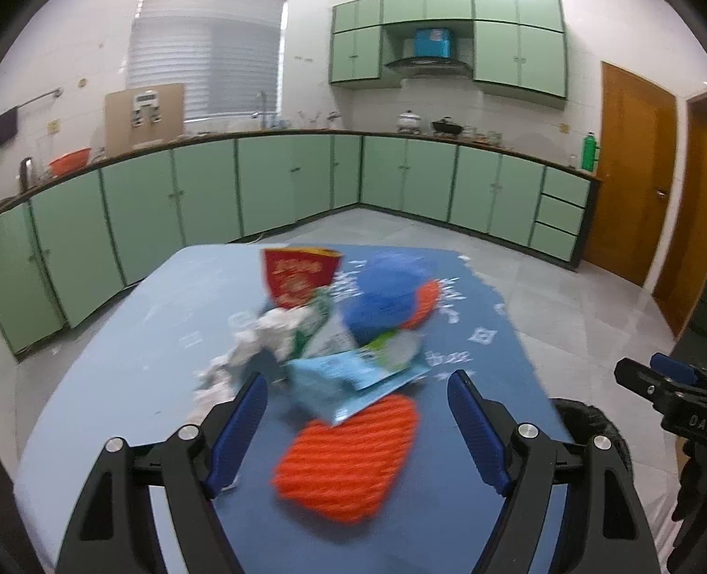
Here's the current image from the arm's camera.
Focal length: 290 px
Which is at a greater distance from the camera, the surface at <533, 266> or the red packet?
the surface at <533, 266>
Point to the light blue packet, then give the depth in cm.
<353, 380>, 19cm
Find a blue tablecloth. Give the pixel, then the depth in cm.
<487, 352>, 29cm
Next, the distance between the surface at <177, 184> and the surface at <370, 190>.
180cm
